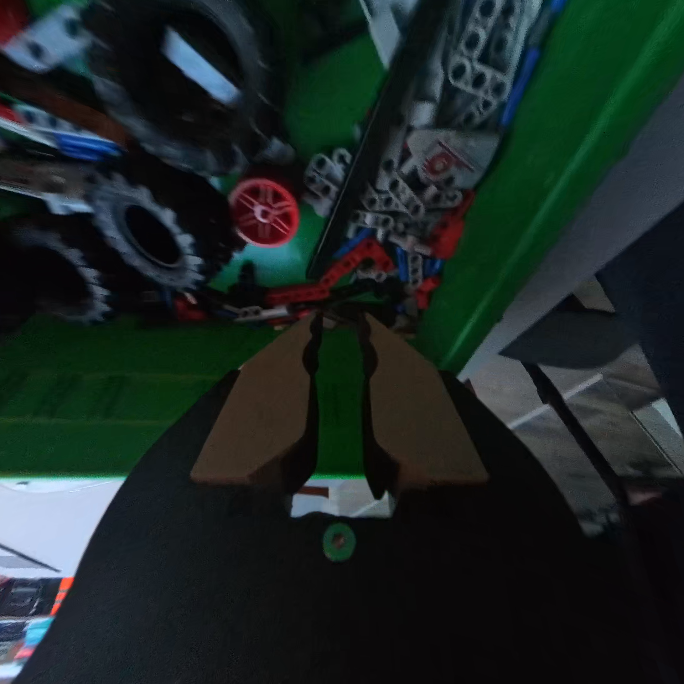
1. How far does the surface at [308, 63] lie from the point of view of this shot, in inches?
Estimated at 4.2 in.
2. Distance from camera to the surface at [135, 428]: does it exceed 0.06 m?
yep
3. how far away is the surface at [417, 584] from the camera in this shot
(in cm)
Somewhere near 4.5 cm.
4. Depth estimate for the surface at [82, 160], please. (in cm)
Depth: 12.2 cm.
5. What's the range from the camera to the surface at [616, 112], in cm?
It's roughly 8.4 cm from the lens.
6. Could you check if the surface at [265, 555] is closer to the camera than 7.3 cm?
yep
